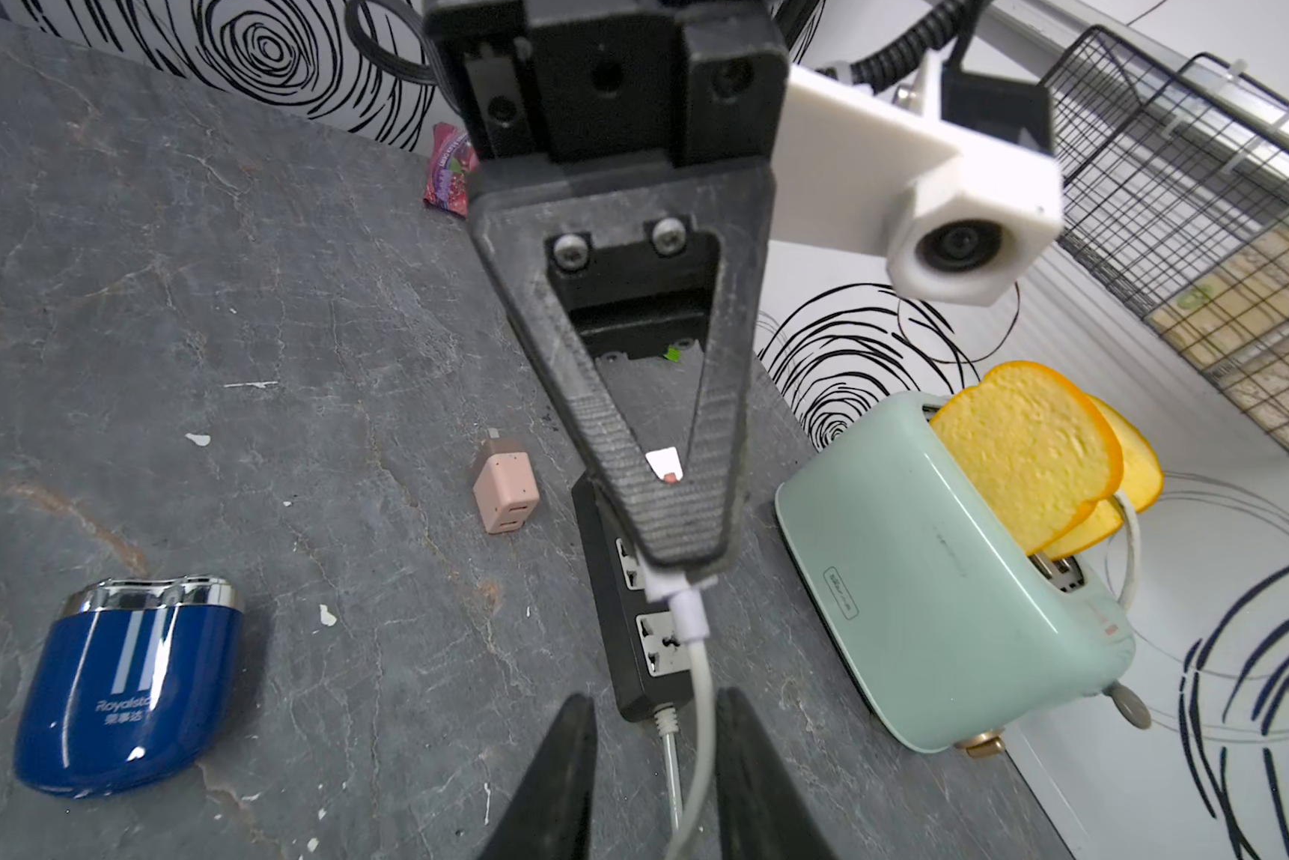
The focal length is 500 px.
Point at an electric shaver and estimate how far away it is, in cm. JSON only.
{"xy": [129, 680], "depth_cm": 18.1}
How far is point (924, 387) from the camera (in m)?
0.56
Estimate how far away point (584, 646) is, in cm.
31.3
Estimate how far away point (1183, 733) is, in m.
0.40
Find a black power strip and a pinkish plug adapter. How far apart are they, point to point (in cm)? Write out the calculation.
Black power strip: pixel (640, 625), depth ≈ 31.0 cm
Pinkish plug adapter: pixel (505, 489), depth ≈ 30.5 cm
Gap in the image plane ≈ 11.4 cm
Depth gap = 31.0 − 30.5 = 0.5 cm
Total distance = √(gap in the image plane² + depth gap²) = √(11.4² + 0.5²) = 11.4 cm
